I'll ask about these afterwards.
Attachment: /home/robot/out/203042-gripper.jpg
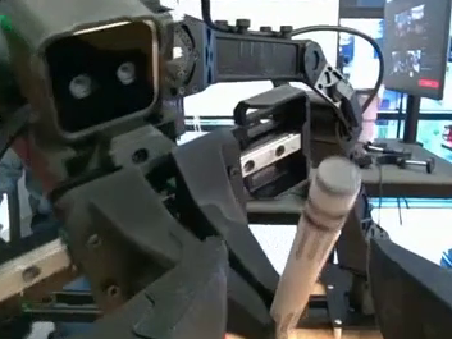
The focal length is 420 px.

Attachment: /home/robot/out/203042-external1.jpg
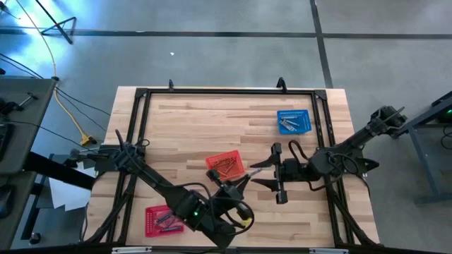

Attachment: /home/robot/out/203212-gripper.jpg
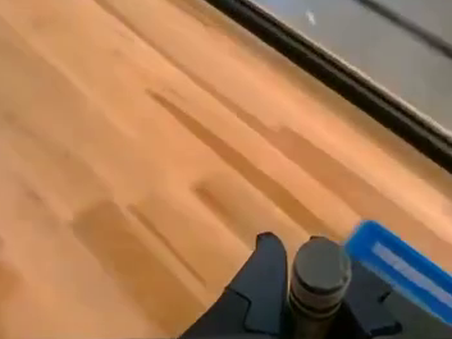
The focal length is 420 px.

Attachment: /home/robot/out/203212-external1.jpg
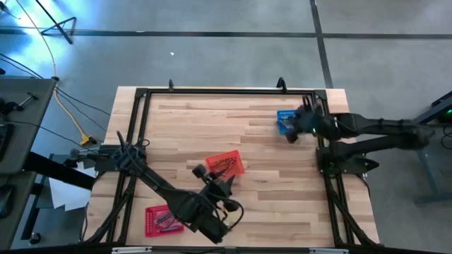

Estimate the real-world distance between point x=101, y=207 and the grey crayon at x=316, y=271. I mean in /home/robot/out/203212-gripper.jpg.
It's about 12.0 in.
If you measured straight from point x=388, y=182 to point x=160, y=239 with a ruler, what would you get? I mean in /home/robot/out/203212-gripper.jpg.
Somewhere around 8.1 in.
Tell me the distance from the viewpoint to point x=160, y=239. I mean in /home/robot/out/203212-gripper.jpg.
13.3 in or so.
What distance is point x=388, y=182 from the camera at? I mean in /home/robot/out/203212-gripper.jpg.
That's 14.3 in.
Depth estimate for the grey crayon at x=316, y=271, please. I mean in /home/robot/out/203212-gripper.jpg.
Roughly 2.8 in from the viewpoint.
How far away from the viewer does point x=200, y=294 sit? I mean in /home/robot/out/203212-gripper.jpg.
I'd estimate 12.3 in.
